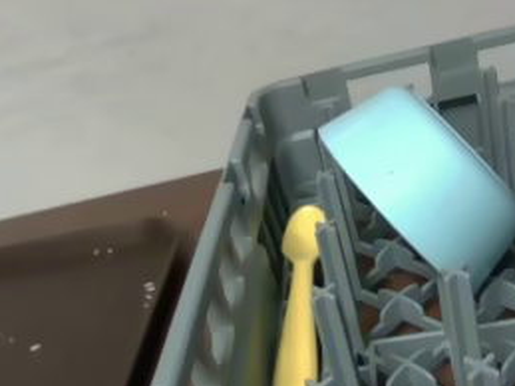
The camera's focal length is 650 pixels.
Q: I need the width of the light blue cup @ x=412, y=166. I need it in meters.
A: roughly 0.05 m
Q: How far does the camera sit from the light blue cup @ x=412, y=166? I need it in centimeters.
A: Estimated at 30 cm.
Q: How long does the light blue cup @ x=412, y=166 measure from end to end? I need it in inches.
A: Estimated 4 in.
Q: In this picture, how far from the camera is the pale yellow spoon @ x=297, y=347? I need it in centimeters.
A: Somewhere near 34 cm.
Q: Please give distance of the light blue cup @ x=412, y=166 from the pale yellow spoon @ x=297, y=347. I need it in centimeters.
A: 11 cm or so.
